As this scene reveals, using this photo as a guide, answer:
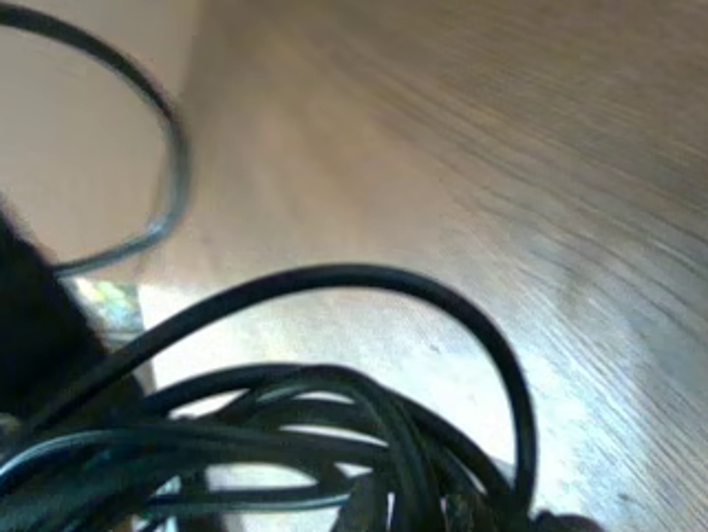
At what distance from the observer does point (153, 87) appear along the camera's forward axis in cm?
83.0

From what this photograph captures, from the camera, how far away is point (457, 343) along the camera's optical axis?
285 mm

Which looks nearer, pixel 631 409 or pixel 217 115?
pixel 631 409

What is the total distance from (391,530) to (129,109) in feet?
2.697

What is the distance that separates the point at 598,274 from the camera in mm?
221

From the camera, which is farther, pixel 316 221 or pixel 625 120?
pixel 316 221

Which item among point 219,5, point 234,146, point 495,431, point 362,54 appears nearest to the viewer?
point 495,431

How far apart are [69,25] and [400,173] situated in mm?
562

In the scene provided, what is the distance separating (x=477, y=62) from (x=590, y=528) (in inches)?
7.50

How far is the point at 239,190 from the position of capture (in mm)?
581

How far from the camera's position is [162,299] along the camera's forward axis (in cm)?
76.7

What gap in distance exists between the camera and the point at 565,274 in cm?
23.5

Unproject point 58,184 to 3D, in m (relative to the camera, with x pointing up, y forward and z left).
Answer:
(0.093, 0.851, 0.332)

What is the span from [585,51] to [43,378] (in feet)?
0.641

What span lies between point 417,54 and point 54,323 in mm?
227

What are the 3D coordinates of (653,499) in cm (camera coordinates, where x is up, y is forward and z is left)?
(-6.4, 19.0, -8.3)

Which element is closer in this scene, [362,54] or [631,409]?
[631,409]

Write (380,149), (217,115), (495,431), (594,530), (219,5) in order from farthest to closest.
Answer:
(219,5) > (217,115) > (380,149) > (495,431) > (594,530)

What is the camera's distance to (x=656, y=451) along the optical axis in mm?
191

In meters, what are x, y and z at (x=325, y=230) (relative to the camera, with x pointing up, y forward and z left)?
(0.021, 0.417, 0.015)

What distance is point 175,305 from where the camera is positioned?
714 mm

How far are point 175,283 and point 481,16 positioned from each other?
49.6 cm

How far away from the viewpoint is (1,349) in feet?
0.592
